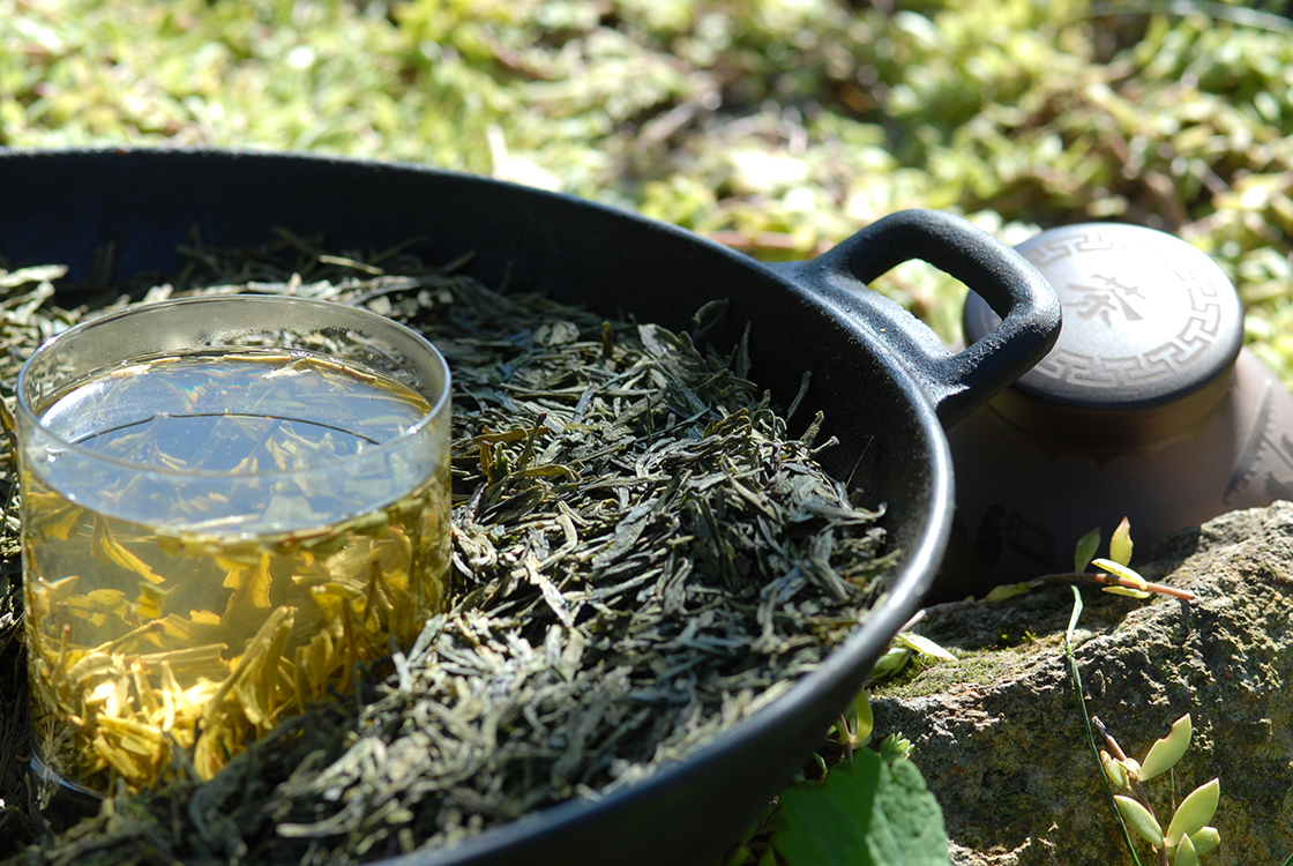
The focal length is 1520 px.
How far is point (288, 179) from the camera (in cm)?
36.6
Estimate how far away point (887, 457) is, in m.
0.283
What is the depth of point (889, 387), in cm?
28.6
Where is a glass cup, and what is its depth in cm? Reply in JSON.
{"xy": [222, 521], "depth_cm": 24.1}
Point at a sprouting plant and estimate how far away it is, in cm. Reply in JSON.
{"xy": [1106, 574], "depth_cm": 33.9}
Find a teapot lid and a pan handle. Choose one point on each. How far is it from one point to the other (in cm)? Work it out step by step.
Teapot lid: pixel (1127, 318), depth ≈ 35.2 cm
Pan handle: pixel (912, 334), depth ≈ 29.8 cm
Gap across the image ≈ 6.0 cm
Depth gap = 35.2 - 29.8 = 5.4 cm
Total distance = √(gap across the image² + depth gap²) = √(6.0² + 5.4²) = 8.1 cm
